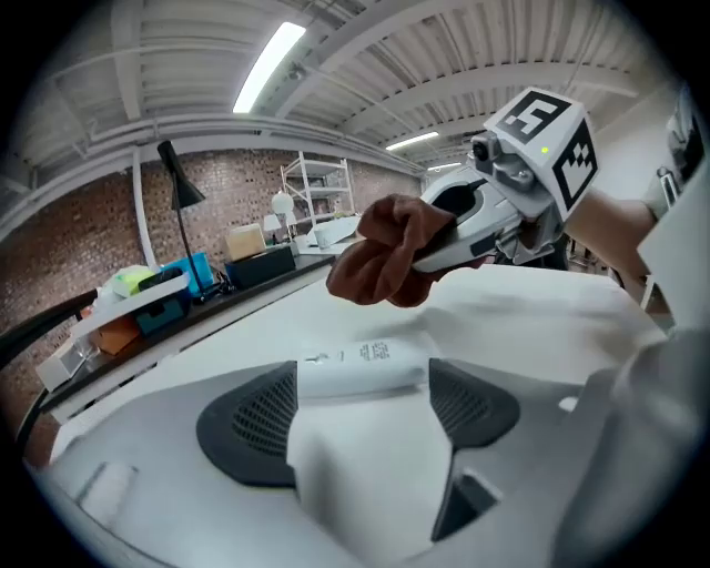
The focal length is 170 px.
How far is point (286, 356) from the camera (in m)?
0.17
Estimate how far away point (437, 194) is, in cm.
15.6
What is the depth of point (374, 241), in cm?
15.2
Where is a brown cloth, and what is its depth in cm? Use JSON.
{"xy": [373, 271], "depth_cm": 15.0}
